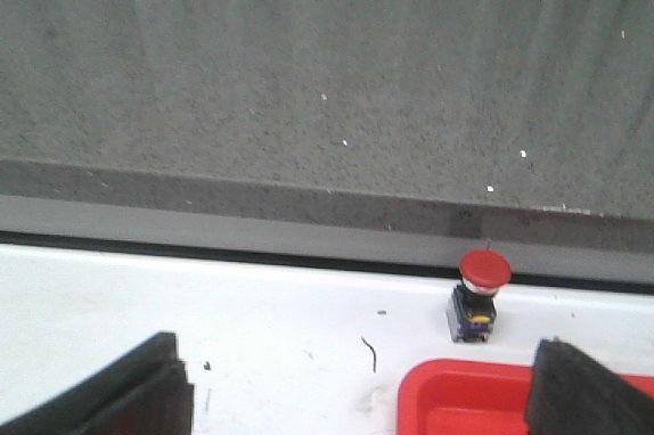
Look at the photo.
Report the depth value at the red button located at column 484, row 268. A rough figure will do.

17 in

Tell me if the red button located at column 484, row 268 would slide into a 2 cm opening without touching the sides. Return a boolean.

false

